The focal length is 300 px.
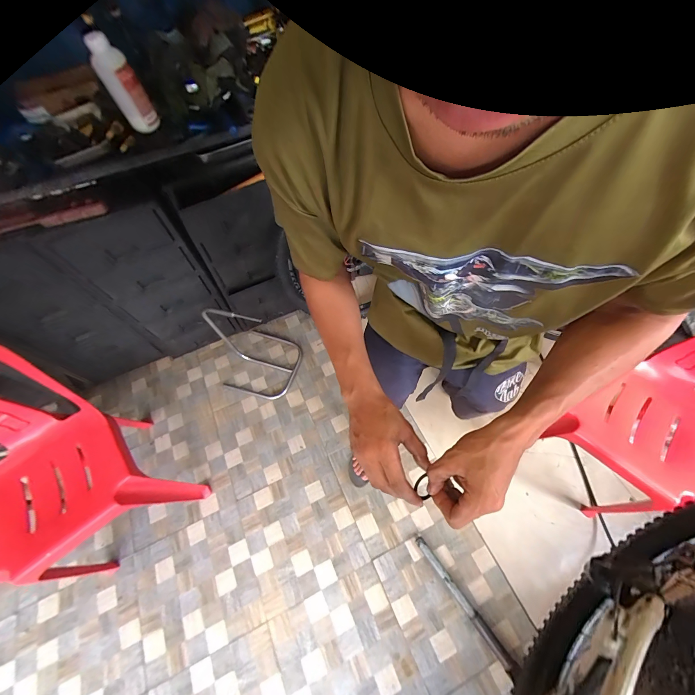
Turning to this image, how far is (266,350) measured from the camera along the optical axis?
1.513 m

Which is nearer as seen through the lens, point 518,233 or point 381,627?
point 518,233

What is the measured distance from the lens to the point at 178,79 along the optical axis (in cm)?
84.0

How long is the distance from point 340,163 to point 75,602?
64.32 inches

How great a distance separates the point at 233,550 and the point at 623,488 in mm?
1475

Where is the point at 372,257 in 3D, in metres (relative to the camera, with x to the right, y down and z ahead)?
(0.032, -0.113, 0.377)

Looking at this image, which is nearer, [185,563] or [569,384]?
[569,384]

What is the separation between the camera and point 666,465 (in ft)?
2.705

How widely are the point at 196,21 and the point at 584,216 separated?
1164 millimetres

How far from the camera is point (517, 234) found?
8.99 inches

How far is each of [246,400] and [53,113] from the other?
1.140m

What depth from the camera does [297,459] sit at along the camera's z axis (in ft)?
4.145

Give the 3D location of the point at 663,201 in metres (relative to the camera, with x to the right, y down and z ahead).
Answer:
(0.188, -0.087, 0.179)

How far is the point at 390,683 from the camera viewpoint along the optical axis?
0.944m

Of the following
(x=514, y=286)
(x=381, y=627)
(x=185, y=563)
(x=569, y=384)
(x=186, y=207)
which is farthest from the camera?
(x=185, y=563)

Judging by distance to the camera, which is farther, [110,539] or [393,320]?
[110,539]

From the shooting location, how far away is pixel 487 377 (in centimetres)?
62.1

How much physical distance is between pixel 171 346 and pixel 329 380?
75.9 cm

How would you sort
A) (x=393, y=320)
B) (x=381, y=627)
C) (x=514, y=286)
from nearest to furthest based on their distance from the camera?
(x=514, y=286) < (x=393, y=320) < (x=381, y=627)

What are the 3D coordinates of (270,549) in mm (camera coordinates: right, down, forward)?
(-285, 751, 1116)

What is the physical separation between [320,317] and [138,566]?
1275 mm

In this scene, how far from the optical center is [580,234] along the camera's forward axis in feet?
0.704

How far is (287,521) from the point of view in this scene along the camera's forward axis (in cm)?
115.3
